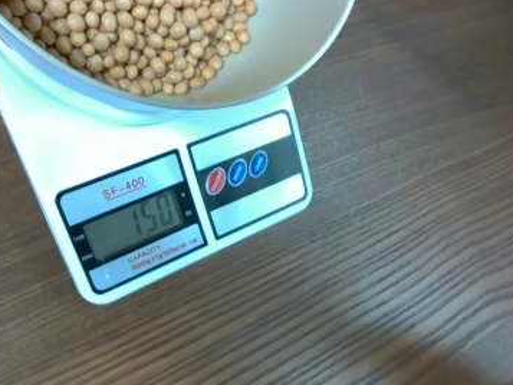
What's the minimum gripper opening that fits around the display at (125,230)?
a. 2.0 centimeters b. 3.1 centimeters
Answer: a. 2.0 centimeters
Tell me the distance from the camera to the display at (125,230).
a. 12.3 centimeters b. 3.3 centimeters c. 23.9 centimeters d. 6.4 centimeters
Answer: c. 23.9 centimeters
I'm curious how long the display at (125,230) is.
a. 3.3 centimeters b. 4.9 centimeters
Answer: b. 4.9 centimeters
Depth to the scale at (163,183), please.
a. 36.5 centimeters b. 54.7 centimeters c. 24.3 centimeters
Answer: c. 24.3 centimeters
